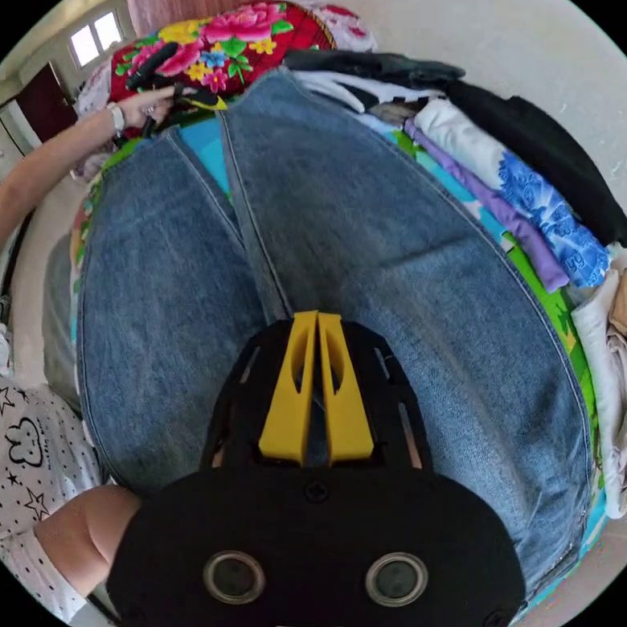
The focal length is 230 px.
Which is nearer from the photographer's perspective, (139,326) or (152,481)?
(152,481)

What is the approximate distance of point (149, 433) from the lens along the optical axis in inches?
6.46

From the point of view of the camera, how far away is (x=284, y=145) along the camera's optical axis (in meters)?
0.299

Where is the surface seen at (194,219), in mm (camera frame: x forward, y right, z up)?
(254, -154, 122)

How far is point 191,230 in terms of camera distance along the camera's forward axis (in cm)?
24.7

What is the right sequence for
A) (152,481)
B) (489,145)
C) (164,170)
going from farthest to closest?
(164,170) > (489,145) > (152,481)

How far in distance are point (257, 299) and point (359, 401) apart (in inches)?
6.29

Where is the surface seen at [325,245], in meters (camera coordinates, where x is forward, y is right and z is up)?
(0.219, 0.012, 0.068)

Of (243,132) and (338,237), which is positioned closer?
(338,237)

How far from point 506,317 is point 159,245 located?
1.352ft

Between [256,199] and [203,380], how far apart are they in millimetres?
210

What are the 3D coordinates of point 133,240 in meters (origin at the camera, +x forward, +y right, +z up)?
(0.248, -0.251, 0.102)

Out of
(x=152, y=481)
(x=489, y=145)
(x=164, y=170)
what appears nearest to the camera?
(x=152, y=481)

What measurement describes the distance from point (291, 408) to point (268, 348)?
30mm

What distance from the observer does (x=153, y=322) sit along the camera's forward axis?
205mm

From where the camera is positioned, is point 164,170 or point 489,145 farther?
point 164,170

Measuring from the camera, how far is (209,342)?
19.6 cm

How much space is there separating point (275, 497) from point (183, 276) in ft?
0.788

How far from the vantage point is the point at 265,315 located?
19.9 cm

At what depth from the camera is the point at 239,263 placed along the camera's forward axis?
22.5 cm

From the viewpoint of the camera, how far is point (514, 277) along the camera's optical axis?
0.683 ft

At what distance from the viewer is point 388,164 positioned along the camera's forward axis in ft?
0.909

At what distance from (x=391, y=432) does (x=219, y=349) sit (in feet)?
0.562
